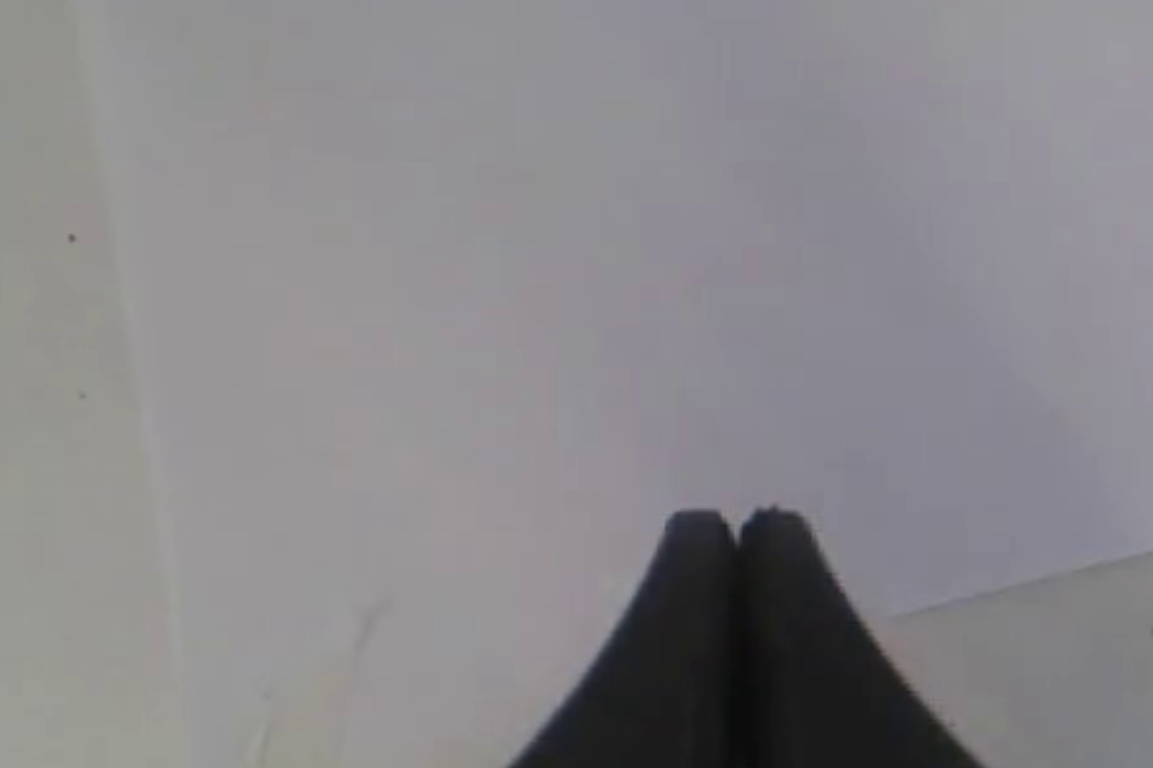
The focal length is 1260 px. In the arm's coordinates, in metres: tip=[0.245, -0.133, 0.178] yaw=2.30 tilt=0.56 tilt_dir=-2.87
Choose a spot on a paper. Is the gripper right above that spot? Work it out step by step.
Paper: at (615, 139)
Going straight down, the gripper lands at: (520, 513)
Error right in the picture ~ 0.019 m
Error up in the picture ~ 0.085 m
Picture right, in the arm's axes = (cos(yaw), sin(yaw)) = (cos(2.30), sin(2.30)) = (-0.666, 0.746)
Picture up, in the arm's axes = (-sin(yaw), cos(yaw)) = (-0.746, -0.666)
Move = error right * picture right + error up * picture up = 0.019 * (-0.666, 0.746) + 0.085 * (-0.746, -0.666) = (-0.076, -0.042) m
Target = tip + move = (0.245, -0.133) + (-0.076, -0.042) = (0.169, -0.175) m
Distance to move = sqrt((-0.076)**2 + (-0.042)**2) = 0.087 m
Lined up (within 0.02 m)? 0.087 >= 0.02, so no
